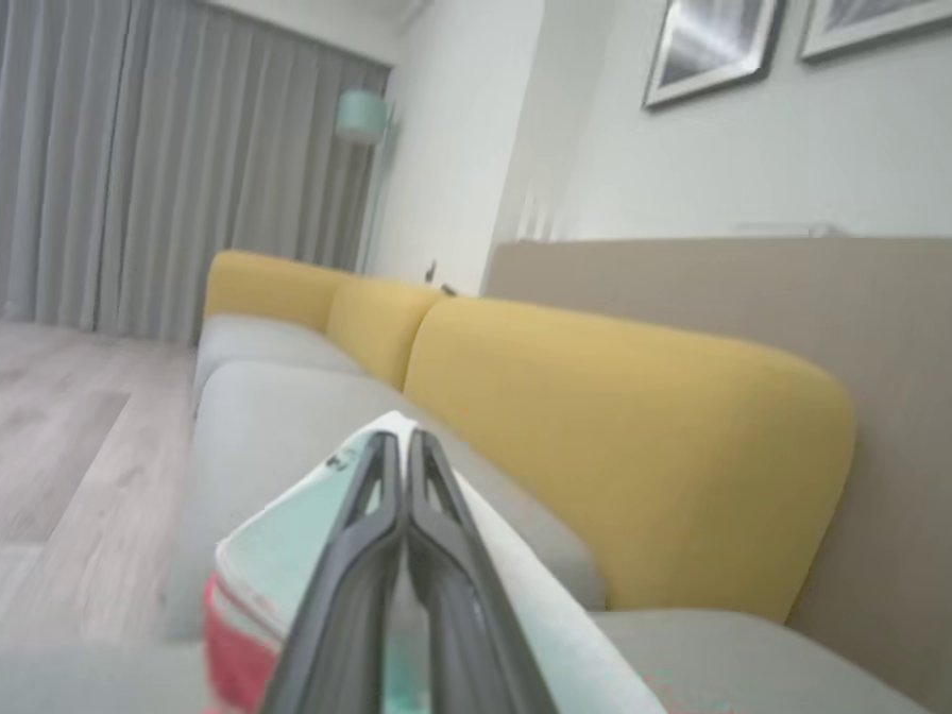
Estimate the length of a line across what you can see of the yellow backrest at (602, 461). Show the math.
True size: about 70.6 cm
Edge pixels: (459, 435), (835, 504)
Apparent size = sqrt((835 - 459)^2 + (504 - 435)^2) = 382 px
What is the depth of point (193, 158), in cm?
307.3
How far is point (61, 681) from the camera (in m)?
0.308
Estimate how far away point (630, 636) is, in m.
0.499
